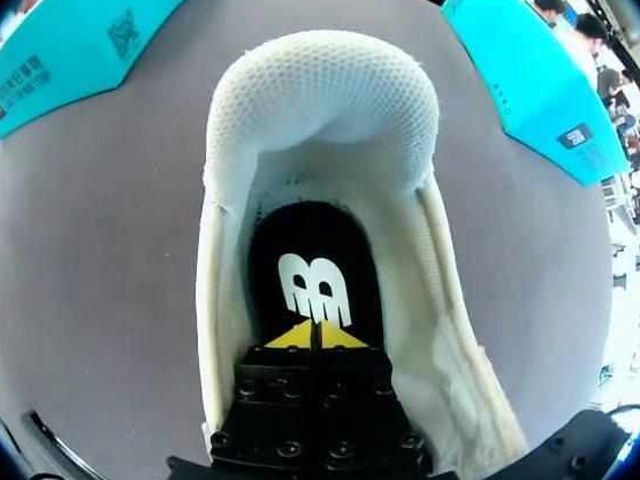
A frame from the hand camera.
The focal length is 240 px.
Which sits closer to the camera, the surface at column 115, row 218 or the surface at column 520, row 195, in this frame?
Depth-wise, of the surface at column 115, row 218 and the surface at column 520, row 195, the nearer is the surface at column 115, row 218.

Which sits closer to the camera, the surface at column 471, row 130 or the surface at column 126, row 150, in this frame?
Depth-wise, of the surface at column 471, row 130 and the surface at column 126, row 150, the nearer is the surface at column 126, row 150.

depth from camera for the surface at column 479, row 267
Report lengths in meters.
The scene depth at the surface at column 479, row 267 is 0.165 m.

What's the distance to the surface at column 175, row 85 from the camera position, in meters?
The surface at column 175, row 85 is at a depth of 0.142 m.

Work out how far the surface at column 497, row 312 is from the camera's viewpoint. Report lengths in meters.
The camera's distance to the surface at column 497, row 312 comes out to 0.164 m.

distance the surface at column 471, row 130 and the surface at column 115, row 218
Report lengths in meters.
Taking depth into account, the surface at column 471, row 130 and the surface at column 115, row 218 are 0.312 m apart.

